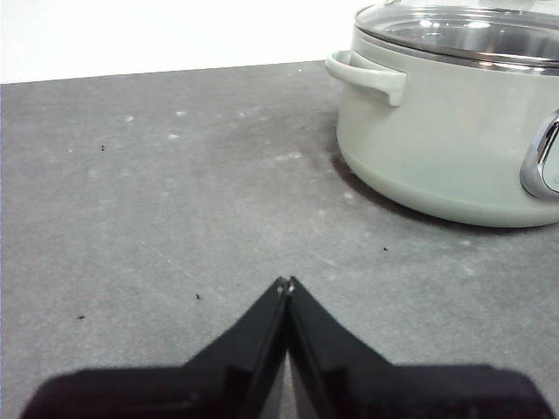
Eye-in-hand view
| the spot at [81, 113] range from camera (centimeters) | 52 |
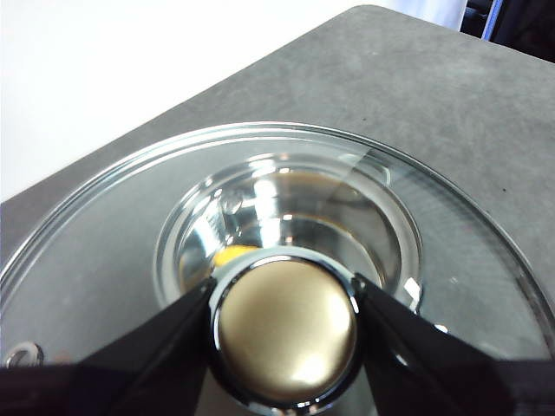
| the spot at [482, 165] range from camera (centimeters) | 59 |
